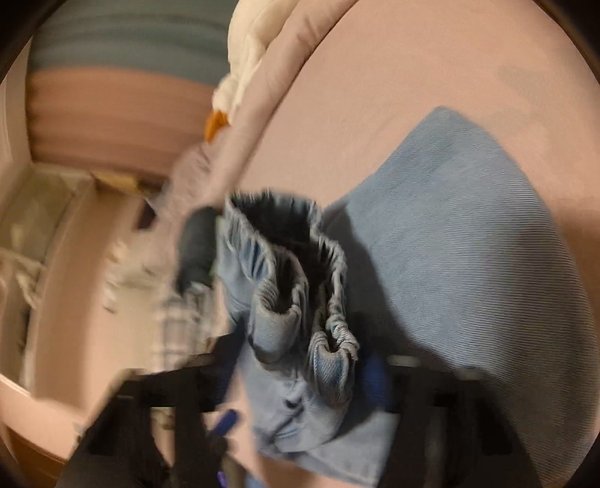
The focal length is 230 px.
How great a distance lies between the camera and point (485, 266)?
80mm

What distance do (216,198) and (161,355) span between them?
22.26 inches

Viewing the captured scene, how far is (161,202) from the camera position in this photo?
4.185ft

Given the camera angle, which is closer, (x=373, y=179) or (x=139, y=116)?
(x=373, y=179)

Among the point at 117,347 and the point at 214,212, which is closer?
the point at 214,212

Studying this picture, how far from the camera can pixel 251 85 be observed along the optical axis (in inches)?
18.03

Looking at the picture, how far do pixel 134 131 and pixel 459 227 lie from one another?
1779 mm

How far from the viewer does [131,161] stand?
4.295 ft

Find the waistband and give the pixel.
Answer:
(300, 300)

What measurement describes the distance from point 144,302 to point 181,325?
0.509 meters

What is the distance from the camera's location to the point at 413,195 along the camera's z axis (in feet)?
0.400

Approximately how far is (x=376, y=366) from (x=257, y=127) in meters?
0.558

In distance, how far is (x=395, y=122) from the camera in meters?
0.146

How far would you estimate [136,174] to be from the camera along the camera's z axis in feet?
4.160

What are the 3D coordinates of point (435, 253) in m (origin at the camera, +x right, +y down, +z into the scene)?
(0.071, -0.002, 0.105)

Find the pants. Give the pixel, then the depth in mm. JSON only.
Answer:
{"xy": [469, 244], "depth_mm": 89}

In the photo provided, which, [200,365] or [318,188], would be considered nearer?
[200,365]

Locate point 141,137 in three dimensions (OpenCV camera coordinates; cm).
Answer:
(-108.9, -82.2, 116.5)

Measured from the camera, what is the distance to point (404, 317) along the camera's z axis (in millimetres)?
116
